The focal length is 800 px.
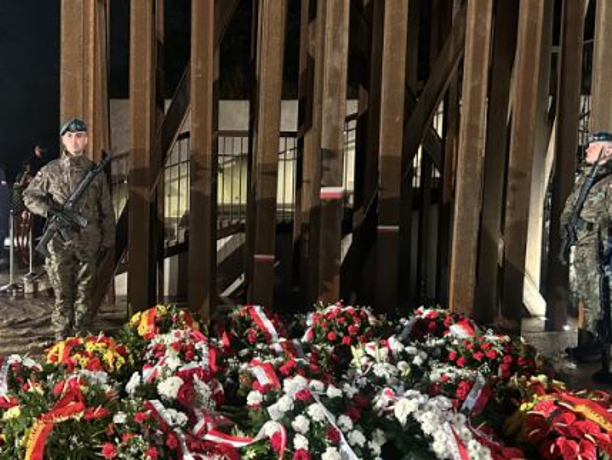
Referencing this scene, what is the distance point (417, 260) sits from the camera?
28.4ft

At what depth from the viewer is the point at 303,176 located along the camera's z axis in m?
7.44

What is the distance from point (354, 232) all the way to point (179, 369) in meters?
3.14

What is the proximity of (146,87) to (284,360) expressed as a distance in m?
2.59

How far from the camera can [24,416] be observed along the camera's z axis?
367 centimetres

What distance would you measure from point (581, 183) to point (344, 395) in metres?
3.30

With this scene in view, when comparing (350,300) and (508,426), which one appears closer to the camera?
(508,426)

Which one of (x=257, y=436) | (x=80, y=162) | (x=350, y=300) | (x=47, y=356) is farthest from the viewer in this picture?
(x=350, y=300)

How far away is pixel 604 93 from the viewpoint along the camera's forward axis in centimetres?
646

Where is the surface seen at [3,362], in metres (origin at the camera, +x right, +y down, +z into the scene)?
(-1.70, 0.75, 4.35)

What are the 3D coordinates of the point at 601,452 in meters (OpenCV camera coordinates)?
(1.35, 1.03, 3.87)

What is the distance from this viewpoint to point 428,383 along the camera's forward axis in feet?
14.7

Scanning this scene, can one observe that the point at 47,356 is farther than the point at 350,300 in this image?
No

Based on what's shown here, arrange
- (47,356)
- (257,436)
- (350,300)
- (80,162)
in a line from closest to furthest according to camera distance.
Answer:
(257,436), (47,356), (80,162), (350,300)

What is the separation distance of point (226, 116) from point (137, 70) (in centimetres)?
581

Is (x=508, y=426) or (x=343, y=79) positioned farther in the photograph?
(x=343, y=79)

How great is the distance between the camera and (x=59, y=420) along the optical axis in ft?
12.0

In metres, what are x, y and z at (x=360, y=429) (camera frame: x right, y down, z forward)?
(0.24, 0.92, 3.74)

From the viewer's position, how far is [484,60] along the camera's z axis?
603cm

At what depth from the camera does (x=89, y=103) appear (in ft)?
22.2

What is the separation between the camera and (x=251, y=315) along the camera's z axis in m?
5.53

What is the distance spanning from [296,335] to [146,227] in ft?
4.63

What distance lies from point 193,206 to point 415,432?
9.22 feet
